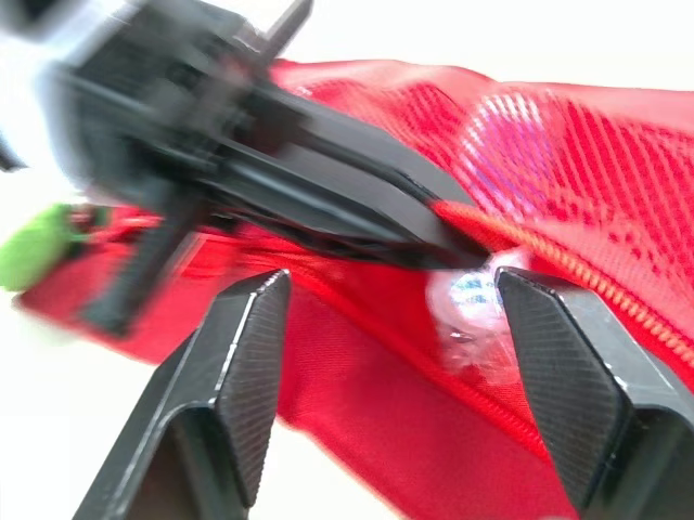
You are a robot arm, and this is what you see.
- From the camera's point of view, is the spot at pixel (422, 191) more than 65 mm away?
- Yep
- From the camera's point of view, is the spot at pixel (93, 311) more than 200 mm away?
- Nope
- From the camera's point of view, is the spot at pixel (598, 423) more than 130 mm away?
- Nope
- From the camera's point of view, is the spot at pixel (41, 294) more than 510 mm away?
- Nope
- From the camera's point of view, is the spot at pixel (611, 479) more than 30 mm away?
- Yep
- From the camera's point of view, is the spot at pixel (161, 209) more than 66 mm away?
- Yep
